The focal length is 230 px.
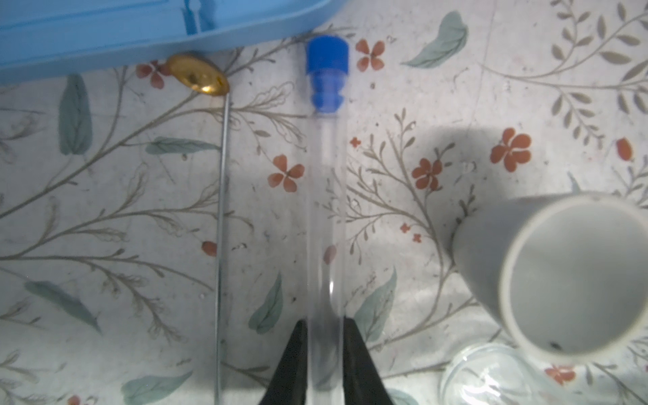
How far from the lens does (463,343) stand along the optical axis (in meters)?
0.10

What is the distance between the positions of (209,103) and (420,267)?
4.20 inches

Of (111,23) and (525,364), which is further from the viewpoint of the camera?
(525,364)

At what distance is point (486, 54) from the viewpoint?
0.299ft

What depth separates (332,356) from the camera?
94 millimetres

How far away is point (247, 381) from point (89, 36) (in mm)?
138

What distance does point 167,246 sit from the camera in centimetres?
9.4

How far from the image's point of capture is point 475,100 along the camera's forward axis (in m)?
0.09

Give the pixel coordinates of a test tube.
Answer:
[325,210]

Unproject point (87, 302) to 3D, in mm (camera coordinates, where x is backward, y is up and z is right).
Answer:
(-95, -39, -99)

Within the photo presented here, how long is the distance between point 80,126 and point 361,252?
0.399ft

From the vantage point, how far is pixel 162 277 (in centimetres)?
9.5

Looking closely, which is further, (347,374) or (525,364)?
(525,364)

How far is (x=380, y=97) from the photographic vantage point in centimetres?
9.1

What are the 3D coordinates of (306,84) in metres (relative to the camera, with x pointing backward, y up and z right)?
(-0.090, 0.044, -0.007)

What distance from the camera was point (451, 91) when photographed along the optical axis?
0.09 metres

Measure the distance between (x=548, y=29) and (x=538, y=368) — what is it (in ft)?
0.44
